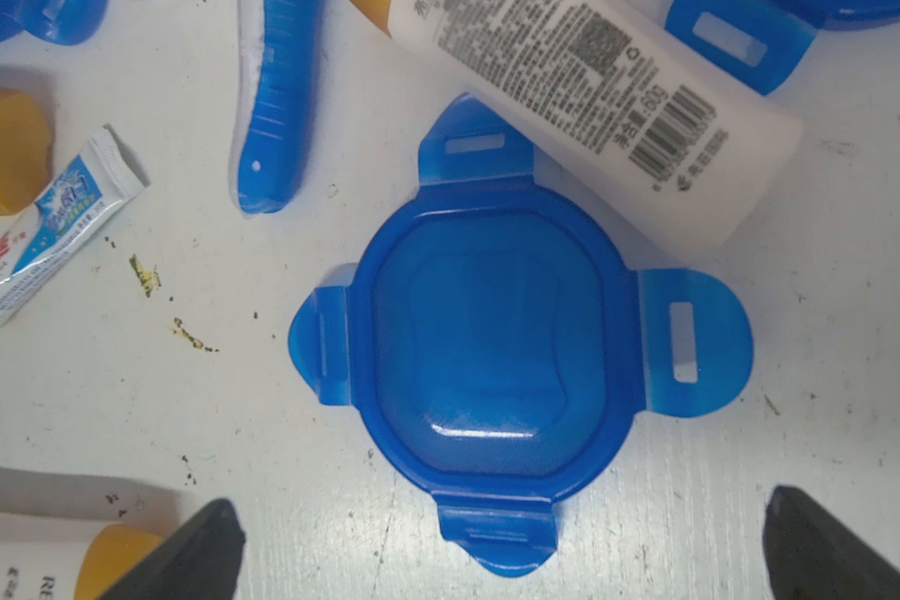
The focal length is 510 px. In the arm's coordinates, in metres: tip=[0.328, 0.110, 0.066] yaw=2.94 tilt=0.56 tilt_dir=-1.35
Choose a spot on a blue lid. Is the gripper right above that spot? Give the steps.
Blue lid: pixel (491, 337)
Where the gripper would land: (515, 441)
Gap right in the picture ≈ -0.006 m
Gap up in the picture ≈ 0.025 m
Picture right, in the arm's axes = (cos(yaw), sin(yaw)) = (cos(2.94), sin(2.94)) = (-0.980, 0.200)
Picture up, in the arm's axes = (-sin(yaw), cos(yaw)) = (-0.200, -0.980)
Move = gap right × picture right + gap up × picture up = -0.006 × (-0.980, 0.200) + 0.025 × (-0.200, -0.980) = (0.001, -0.026) m
New position = tip + move = (0.328, 0.110) + (0.001, -0.026) = (0.329, 0.084) m
Length of the move = √(0.001² + (-0.026)²) = 0.026 m
Lined up (within 0.02 m)? 0.026 ≥ 0.02, so no
